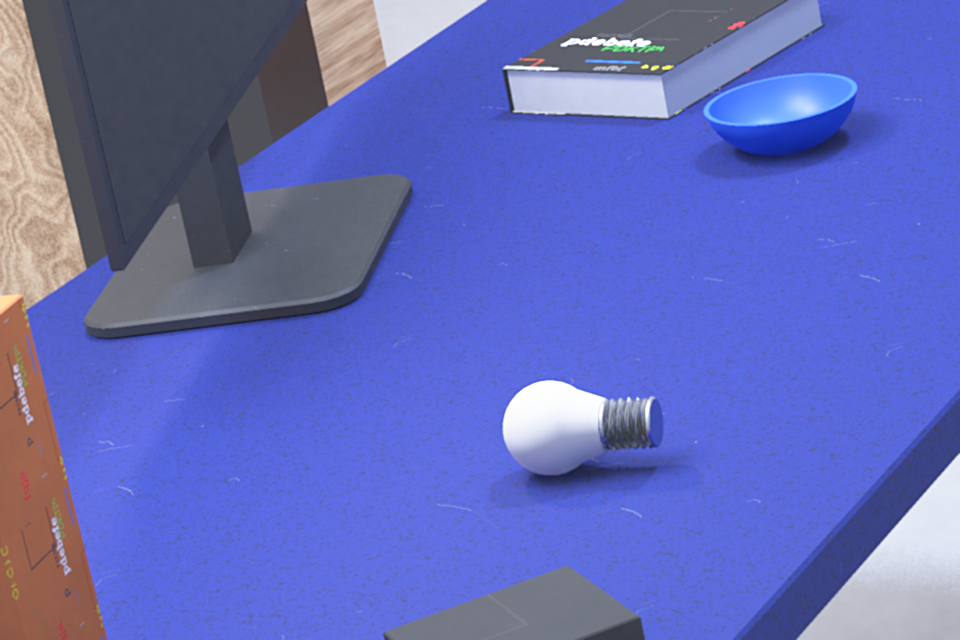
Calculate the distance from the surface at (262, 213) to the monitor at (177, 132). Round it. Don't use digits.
twenty-one centimetres
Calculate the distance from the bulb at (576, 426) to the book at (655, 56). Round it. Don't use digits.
sixty-one centimetres
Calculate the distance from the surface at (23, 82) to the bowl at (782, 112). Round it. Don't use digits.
two hundred fifteen centimetres
